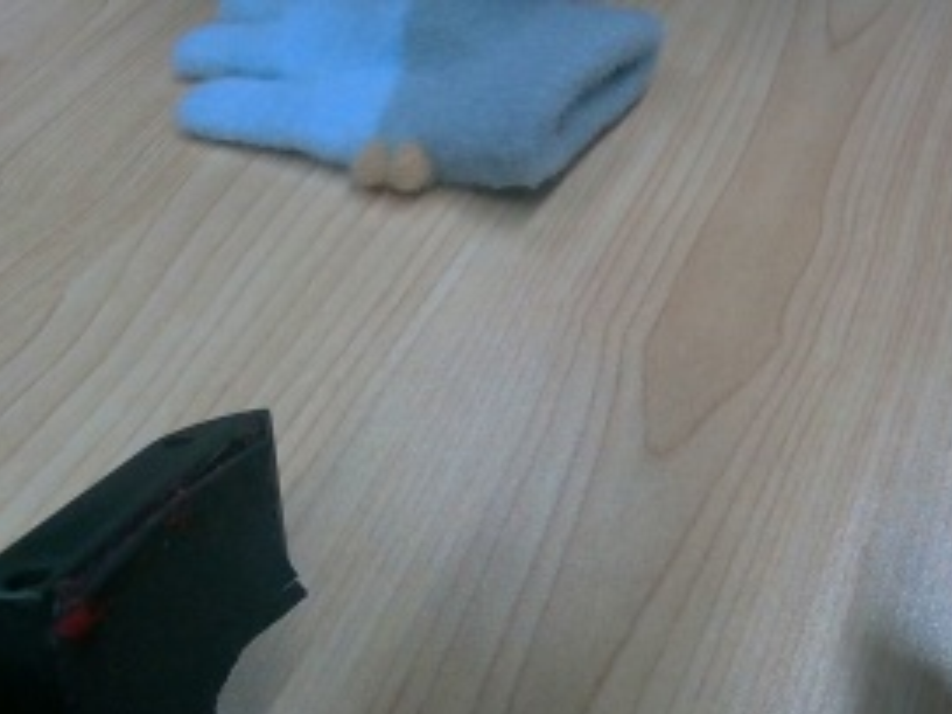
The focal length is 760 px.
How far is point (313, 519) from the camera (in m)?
0.125
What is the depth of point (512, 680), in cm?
10.8
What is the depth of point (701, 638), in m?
0.109
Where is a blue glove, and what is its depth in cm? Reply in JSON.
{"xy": [460, 92], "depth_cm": 16.2}
